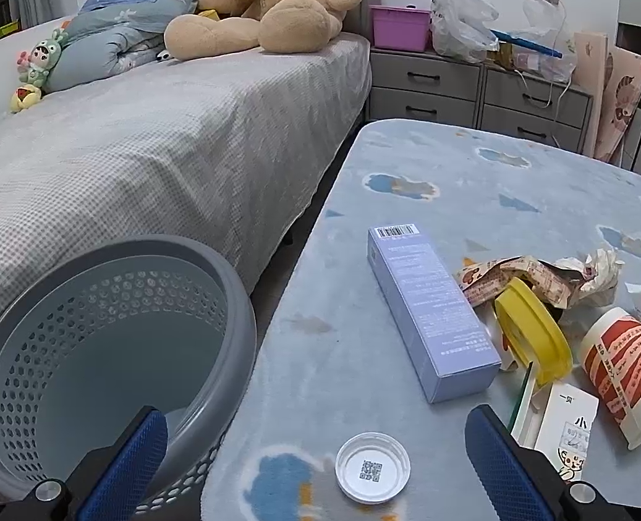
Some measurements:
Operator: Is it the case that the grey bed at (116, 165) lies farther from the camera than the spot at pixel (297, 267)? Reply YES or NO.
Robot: YES.
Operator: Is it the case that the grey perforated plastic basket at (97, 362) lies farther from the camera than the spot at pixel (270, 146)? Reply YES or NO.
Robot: NO.
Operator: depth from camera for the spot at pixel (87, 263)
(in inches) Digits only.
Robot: 13.1
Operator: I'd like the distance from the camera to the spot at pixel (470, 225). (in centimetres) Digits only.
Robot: 36.8
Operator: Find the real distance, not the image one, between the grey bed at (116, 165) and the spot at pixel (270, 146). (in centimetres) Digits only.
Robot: 38.3
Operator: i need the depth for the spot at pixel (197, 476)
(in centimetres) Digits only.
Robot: 18.7
